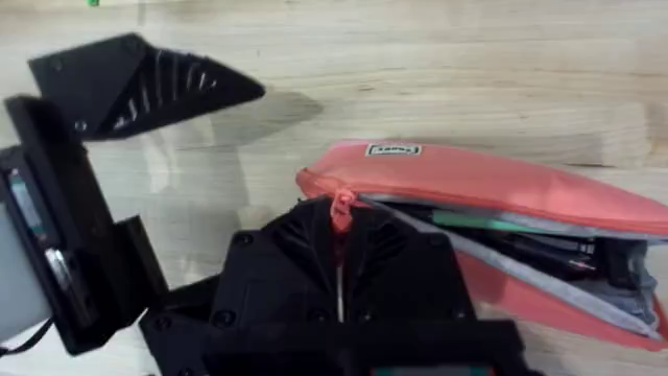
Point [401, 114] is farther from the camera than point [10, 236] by 13.9 centimeters.
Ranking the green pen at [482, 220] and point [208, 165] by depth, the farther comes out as point [208, 165].
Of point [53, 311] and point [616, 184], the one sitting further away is point [616, 184].
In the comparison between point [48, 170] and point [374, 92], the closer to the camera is point [48, 170].
